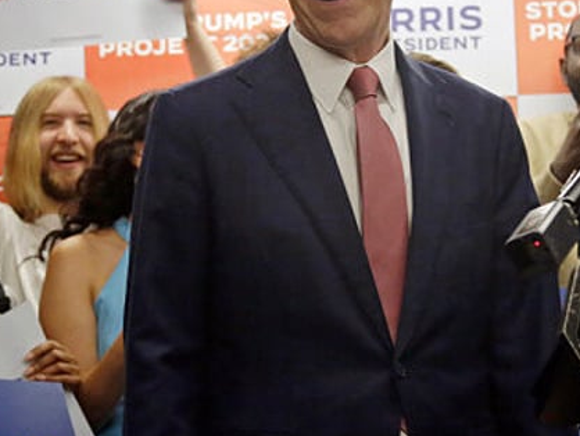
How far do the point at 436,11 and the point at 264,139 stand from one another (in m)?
1.77

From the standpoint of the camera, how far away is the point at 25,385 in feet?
9.75

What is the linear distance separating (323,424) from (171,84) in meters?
2.01

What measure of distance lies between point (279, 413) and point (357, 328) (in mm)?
185

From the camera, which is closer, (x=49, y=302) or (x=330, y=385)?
(x=330, y=385)

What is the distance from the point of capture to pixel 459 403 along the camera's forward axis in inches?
89.5

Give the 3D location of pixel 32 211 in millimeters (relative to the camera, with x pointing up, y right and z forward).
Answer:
(16, -696, 3824)

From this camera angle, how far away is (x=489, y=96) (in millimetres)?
2460

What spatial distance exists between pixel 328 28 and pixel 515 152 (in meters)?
0.39

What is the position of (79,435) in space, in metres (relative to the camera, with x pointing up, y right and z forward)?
(-0.50, -0.48, 3.24)

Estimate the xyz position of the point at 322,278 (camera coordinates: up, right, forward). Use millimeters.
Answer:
(-98, 53, 2274)

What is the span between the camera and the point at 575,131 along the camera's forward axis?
3.70m

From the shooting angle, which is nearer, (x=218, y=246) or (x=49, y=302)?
(x=218, y=246)

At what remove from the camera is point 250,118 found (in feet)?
7.73

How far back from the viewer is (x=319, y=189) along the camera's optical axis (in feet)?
7.62

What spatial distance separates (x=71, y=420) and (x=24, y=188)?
92 cm

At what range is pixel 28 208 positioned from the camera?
12.6 ft

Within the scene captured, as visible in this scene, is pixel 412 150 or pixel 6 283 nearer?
pixel 412 150

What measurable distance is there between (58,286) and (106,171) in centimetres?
34

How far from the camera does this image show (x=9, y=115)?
3.99 metres

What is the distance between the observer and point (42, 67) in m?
4.03
